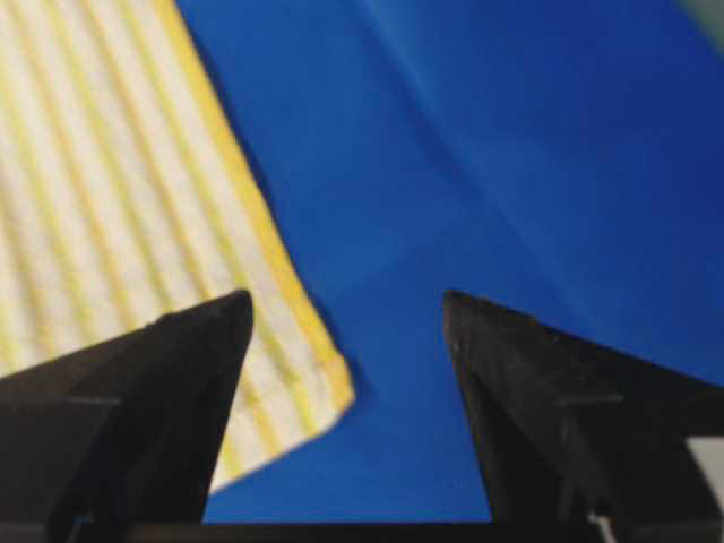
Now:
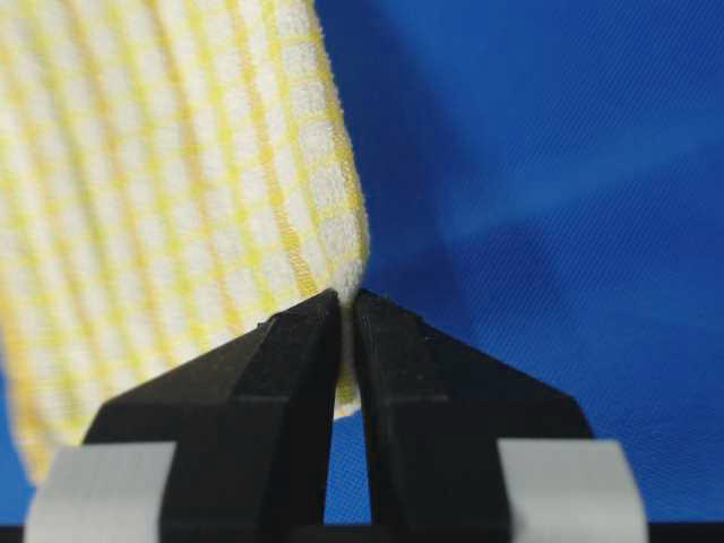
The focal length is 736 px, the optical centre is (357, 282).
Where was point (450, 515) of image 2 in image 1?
on the gripper
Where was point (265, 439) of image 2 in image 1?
on the gripper
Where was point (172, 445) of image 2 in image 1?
on the gripper
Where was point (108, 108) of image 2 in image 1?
out of view
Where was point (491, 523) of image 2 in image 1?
on the gripper
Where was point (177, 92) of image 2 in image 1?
out of view
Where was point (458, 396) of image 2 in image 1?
on the gripper
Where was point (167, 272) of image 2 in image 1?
out of view
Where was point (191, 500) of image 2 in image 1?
on the gripper
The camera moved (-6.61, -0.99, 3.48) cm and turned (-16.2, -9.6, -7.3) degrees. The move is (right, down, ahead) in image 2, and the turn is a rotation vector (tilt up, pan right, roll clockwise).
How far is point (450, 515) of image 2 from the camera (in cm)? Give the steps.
In image 1: it moves with the camera, so can't triangulate
Estimated depth ≈ 7.8 cm
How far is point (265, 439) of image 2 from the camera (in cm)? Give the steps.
In image 1: it moves with the camera, so can't triangulate
Estimated depth ≈ 7.9 cm
